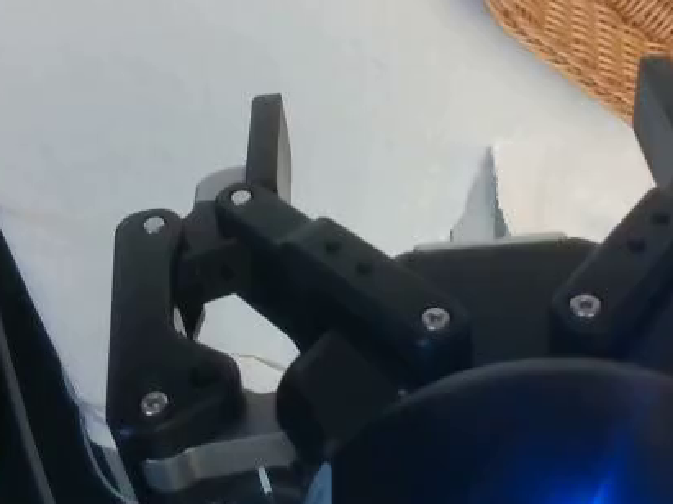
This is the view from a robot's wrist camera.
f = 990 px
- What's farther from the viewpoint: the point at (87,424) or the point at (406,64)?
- the point at (87,424)
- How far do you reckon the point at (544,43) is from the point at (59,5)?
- That's roughly 30 cm.
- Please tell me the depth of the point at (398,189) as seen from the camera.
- 73 cm, roughly.
